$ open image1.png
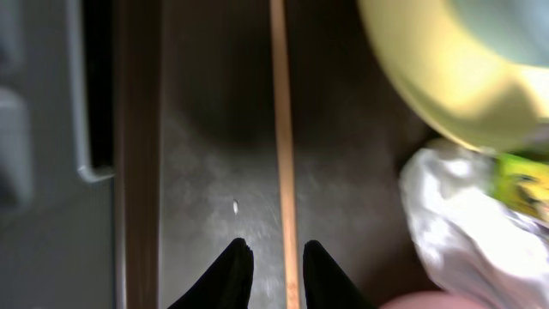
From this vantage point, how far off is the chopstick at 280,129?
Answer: 5.4 in
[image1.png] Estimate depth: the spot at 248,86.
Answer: 5.2 in
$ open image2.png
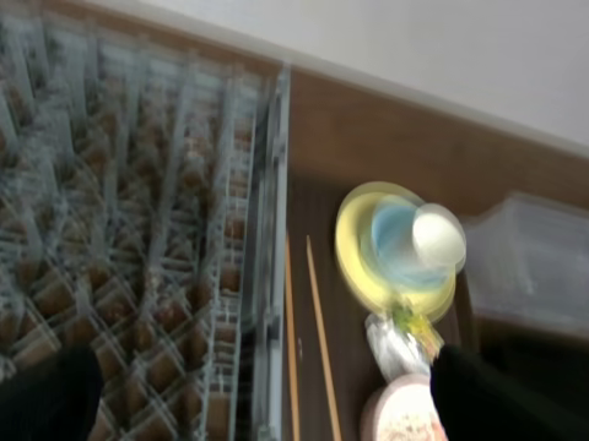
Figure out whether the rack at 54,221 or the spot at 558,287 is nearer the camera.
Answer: the rack at 54,221
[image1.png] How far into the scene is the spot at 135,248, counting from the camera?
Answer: 5.5 in
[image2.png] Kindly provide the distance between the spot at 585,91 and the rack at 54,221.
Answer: 33.7 in
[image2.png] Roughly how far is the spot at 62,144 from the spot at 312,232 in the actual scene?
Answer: 11.9 in
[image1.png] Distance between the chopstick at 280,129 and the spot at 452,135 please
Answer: 3.1 in
